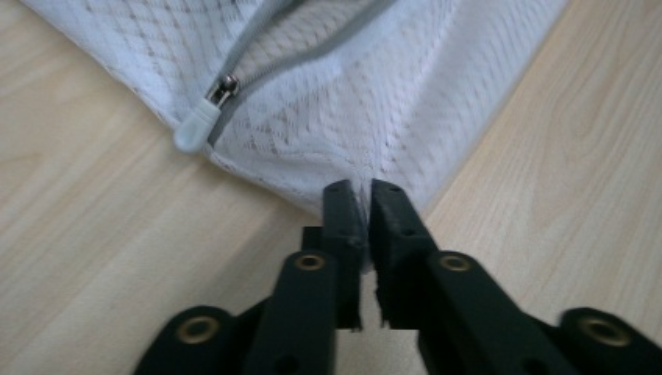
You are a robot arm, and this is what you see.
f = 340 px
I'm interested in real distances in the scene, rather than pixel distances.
Pixel [338, 49] lies at a distance from pixel [258, 108] of about 4.1 centimeters.
The camera is separated from pixel [537, 61] by 16.6 centimeters.
In the real scene, pixel [612, 177] and pixel [434, 267] are separated by 13.4 centimeters, point to point.
